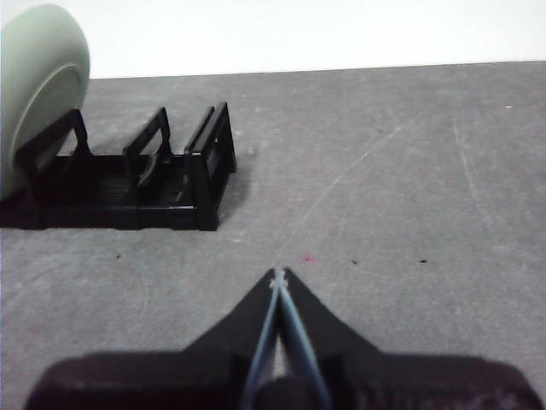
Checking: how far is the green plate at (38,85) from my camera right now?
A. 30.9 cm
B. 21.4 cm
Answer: A. 30.9 cm
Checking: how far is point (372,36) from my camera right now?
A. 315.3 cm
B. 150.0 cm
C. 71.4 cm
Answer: C. 71.4 cm
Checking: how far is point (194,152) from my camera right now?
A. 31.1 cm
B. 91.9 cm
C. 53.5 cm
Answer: A. 31.1 cm
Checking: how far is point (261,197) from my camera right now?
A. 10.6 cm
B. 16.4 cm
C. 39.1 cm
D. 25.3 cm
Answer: C. 39.1 cm
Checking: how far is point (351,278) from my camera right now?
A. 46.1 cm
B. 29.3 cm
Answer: B. 29.3 cm
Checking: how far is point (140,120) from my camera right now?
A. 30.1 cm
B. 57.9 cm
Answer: B. 57.9 cm
